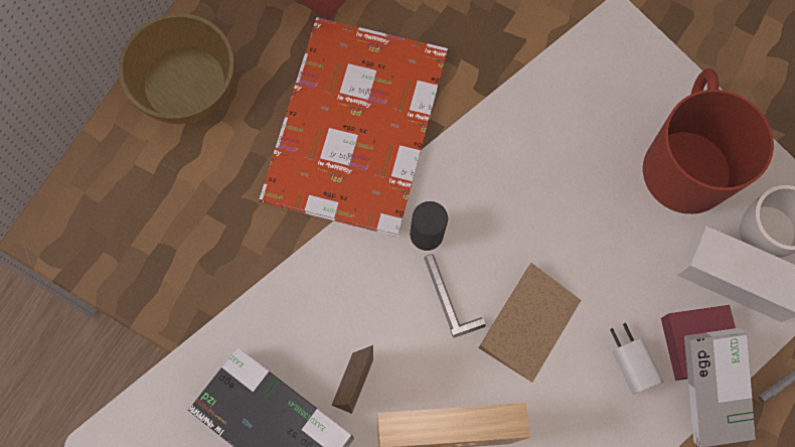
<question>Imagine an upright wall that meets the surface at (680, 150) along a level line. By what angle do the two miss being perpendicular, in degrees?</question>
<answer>About 0 deg</answer>
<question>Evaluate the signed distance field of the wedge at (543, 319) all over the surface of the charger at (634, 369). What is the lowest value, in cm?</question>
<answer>About 3.4 centimetres</answer>
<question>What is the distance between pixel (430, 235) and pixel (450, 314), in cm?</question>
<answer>About 7.9 centimetres</answer>
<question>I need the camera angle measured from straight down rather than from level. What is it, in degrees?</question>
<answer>About 16 deg</answer>
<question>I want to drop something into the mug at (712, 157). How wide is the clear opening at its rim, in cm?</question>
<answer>About 8.8 centimetres</answer>
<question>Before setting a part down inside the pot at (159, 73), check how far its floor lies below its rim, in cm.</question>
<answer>About 4.0 centimetres</answer>
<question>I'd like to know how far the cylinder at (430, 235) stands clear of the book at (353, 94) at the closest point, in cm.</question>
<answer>About 1.0 centimetres</answer>
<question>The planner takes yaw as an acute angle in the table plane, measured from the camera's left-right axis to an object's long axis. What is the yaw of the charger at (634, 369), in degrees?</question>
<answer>About 67 deg</answer>
